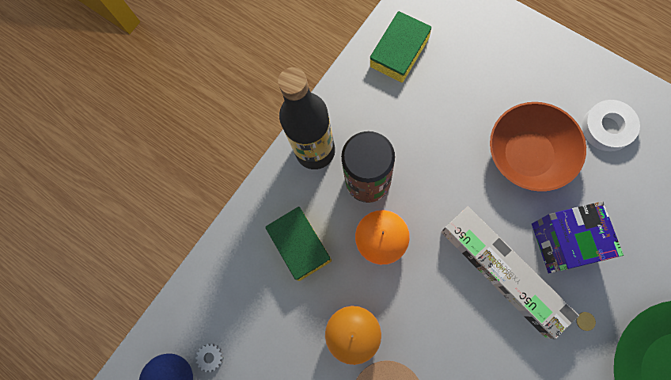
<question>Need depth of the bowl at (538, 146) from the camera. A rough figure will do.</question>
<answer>72 cm.</answer>
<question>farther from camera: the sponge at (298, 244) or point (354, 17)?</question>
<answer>Point (354, 17) is more distant.</answer>
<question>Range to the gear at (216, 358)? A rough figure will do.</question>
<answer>Around 68 cm.</answer>
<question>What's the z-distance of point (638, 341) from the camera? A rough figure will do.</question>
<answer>It's roughly 65 cm from the lens.</answer>
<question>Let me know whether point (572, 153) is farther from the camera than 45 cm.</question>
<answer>yes</answer>
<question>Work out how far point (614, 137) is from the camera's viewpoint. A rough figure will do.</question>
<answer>Depth: 70 cm.</answer>
